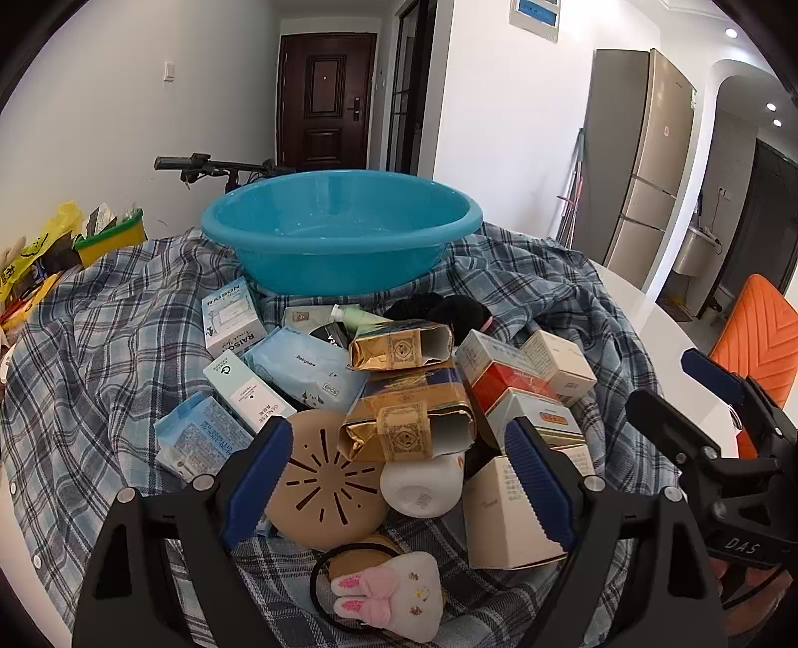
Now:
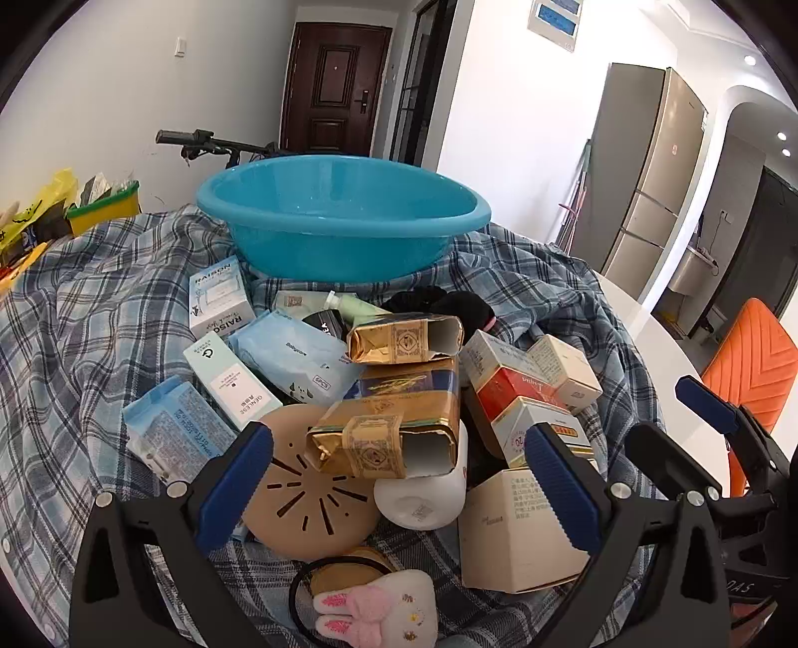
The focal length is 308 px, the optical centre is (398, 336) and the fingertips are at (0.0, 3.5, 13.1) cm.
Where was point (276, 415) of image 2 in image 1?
[291, 420]
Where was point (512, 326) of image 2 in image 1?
[508, 324]
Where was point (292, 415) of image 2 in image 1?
[306, 419]
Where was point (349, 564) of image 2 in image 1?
[363, 550]
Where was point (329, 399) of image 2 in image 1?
[338, 403]
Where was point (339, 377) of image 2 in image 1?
[346, 383]
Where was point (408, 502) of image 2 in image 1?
[410, 492]
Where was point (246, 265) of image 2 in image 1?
[254, 285]
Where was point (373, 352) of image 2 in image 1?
[372, 360]
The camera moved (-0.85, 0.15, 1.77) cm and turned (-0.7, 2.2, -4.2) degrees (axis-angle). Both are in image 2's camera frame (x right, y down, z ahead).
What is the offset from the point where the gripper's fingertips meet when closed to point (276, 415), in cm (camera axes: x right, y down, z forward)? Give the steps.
Same point in image 1: (291, 420)
Lens distortion: small
Corrected for the turn = (291, 420) rotated by (0.7, -2.2, 4.2) degrees = (272, 409)
Parallax in y = 409 - 415 = -6 px, too small to triangulate
Depth ~ 13.7 cm
Right of the camera ~ -5.9 cm
Down from the camera ~ 3.8 cm
From the fingertips = (right, down, depth) - fingertips = (-5.9, 3.8, 13.7) - (0.0, 3.5, 13.1) = (-5.9, 0.3, 0.6) cm
Between the fingers? no
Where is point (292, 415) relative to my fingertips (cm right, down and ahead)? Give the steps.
Same point in image 1: (306, 419)
Lens distortion: small
Corrected for the turn = (306, 419) rotated by (0.7, -2.2, 4.2) degrees = (287, 409)
Parallax in y = 409 - 415 = -6 px, too small to triangulate
Depth ~ 14.1 cm
Right of the camera ~ -5.2 cm
Down from the camera ~ 3.9 cm
From the fingertips = (right, down, depth) - fingertips = (-5.2, 3.9, 14.1) - (0.0, 3.5, 13.1) = (-5.2, 0.4, 1.0) cm
Between the fingers? no
